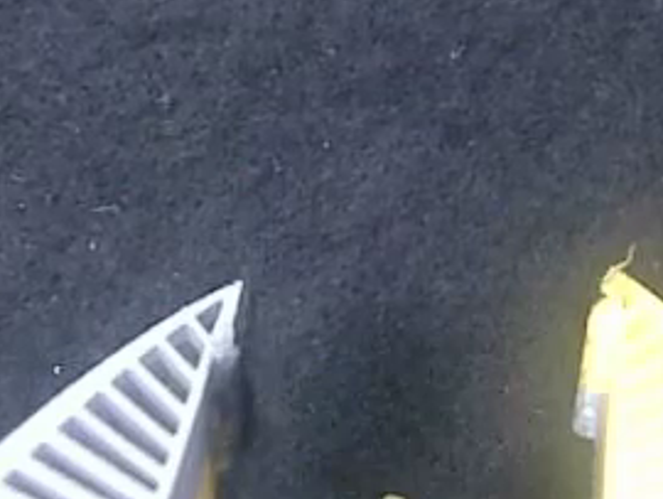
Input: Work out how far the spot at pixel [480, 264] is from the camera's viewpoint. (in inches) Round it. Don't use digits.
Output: Six inches.
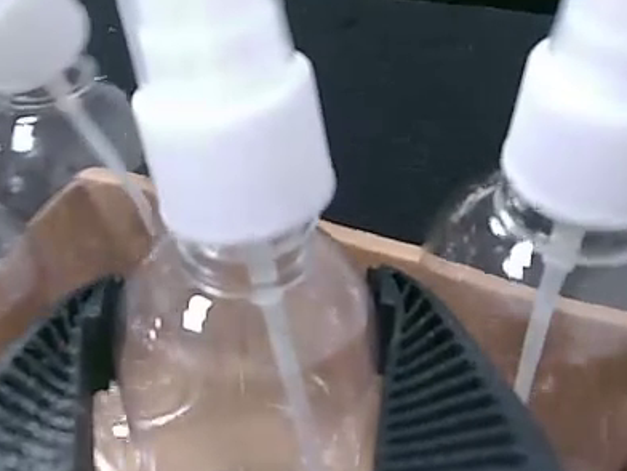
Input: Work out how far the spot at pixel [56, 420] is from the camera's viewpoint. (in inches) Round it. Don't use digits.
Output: Four inches.
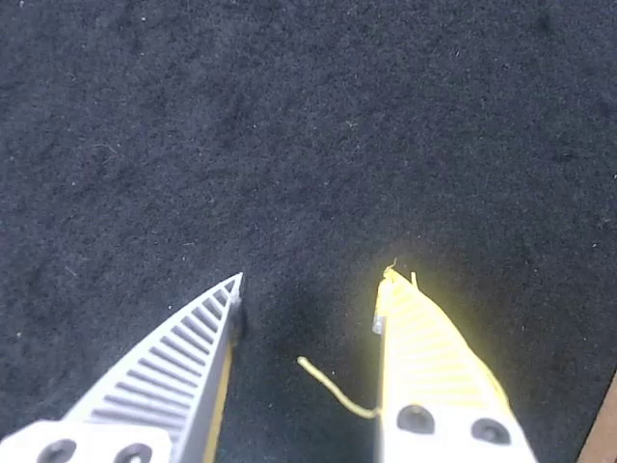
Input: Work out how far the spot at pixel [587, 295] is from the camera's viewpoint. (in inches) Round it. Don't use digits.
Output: Seven inches.
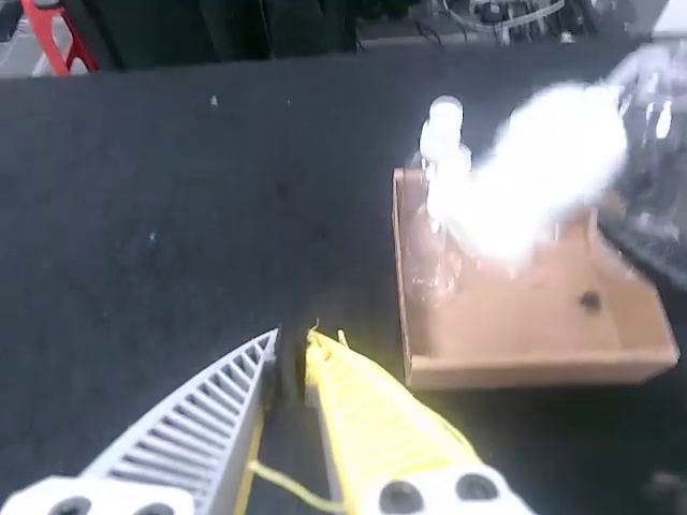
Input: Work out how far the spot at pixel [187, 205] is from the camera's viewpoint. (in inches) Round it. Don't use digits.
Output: Seventeen inches.
